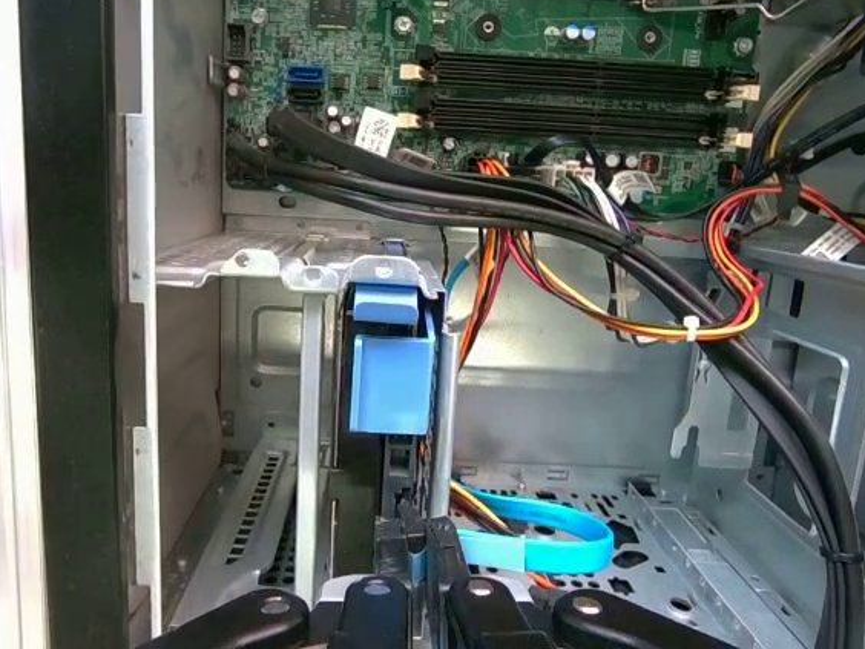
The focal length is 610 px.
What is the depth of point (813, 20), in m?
0.276
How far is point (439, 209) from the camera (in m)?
0.223
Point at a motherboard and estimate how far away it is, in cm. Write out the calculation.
Location: (494, 31)
Edge pixels: (224, 54), (752, 66)
Size in pixels = √((752 - 224)² + (66 - 54)²) = 528 px
Real size ≈ 24.3 cm
Depth = focal length × real size / size in pixels = 610 × 24.3 / 528 = 28.1 cm
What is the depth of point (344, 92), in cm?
28.1
